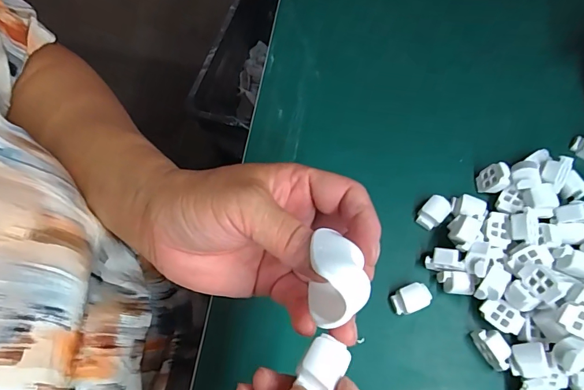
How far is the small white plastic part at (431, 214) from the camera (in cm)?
31.4
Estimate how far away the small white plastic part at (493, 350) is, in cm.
27.6
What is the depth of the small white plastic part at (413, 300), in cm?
29.1
